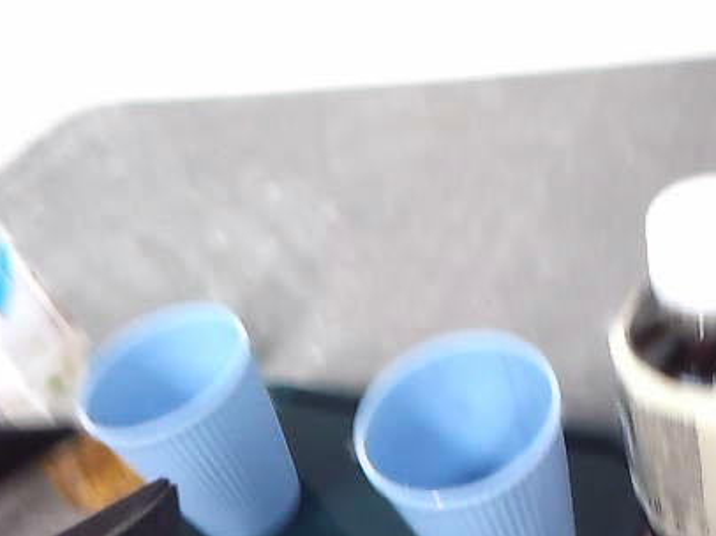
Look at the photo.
1. Estimate depth: the cups near 194,422. (Unit: m)
0.359 meters or so.
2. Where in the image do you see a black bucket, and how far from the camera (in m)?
This image doesn't seem to have a black bucket in it.
3. I need to know if pixel 92,13 is closer than 0.42 meters to the camera. True or false?
False
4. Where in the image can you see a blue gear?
I don't see any blue gear in this image.
5. Compute the norm of the vector from pixel 115,131 to pixel 59,223. (Unit: m)
roughly 0.175 meters
